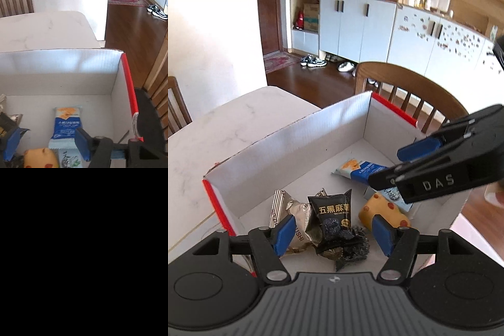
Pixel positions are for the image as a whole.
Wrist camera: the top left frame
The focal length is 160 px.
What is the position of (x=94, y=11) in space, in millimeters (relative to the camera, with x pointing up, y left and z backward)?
(581, -106, -1208)

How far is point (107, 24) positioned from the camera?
1808 mm

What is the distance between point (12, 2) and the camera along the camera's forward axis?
98.1 centimetres

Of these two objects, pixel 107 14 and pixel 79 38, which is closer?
pixel 79 38

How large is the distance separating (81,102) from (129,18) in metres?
1.982

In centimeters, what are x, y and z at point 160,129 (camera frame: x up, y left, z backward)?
(-17.8, -33.0, -59.2)

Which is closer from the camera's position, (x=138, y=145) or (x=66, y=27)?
(x=138, y=145)

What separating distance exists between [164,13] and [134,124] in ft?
8.221

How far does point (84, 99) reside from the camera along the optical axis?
296mm

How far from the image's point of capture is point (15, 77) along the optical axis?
0.253 meters

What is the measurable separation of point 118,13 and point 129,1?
542mm

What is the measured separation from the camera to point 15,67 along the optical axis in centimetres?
23.5

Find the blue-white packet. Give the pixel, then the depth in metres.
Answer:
[66, 124], 0.223 metres

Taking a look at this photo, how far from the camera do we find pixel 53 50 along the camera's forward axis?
0.215 metres

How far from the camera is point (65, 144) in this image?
0.199 m

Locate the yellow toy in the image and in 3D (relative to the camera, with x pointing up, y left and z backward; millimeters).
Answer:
(40, 163), at (-101, 51, -179)

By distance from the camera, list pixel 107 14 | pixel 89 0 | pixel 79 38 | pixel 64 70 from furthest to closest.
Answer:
pixel 107 14, pixel 89 0, pixel 79 38, pixel 64 70

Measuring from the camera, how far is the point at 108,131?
0.263m
